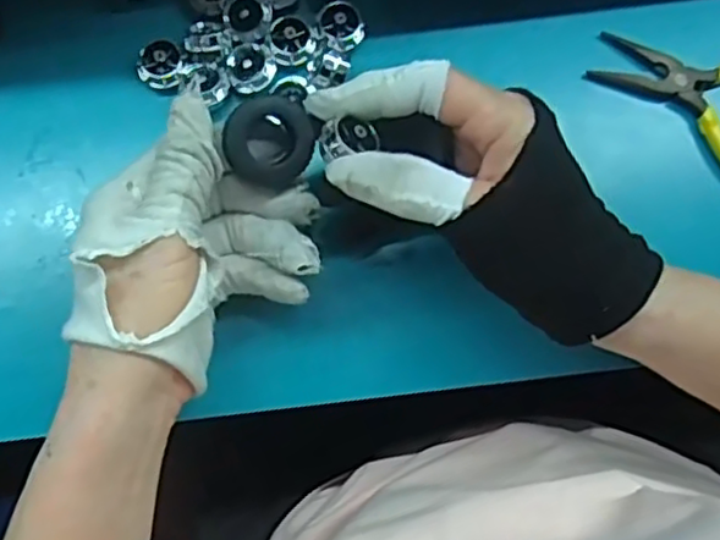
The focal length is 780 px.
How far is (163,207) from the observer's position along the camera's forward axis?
11.64 inches

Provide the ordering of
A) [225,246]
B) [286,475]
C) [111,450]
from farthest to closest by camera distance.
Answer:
[286,475]
[225,246]
[111,450]

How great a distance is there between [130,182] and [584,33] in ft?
0.80

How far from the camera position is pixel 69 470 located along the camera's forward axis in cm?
28.5

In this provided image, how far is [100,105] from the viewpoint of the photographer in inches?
14.92

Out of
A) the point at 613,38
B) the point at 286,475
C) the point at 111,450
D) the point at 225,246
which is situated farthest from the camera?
the point at 286,475

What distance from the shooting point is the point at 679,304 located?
31.1cm

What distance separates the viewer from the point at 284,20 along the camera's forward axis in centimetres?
38.4

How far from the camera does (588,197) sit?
1.042ft

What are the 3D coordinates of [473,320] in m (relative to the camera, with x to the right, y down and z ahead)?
(0.053, 0.024, 0.380)

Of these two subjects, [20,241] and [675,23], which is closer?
[20,241]

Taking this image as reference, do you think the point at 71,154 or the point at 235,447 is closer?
the point at 71,154

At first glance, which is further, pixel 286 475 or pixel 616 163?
pixel 286 475

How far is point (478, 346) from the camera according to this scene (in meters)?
0.38

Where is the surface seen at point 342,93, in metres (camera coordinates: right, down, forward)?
(-0.007, -0.071, 0.315)

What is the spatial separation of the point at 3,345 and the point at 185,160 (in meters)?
0.13

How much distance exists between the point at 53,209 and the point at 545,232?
228mm

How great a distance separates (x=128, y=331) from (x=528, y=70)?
0.803ft

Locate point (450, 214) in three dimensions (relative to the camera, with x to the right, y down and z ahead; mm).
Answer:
(33, -21, 300)

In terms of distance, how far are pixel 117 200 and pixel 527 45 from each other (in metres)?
0.22

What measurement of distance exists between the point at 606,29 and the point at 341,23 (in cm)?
13.6

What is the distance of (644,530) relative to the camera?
307mm

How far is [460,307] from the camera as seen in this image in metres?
0.38
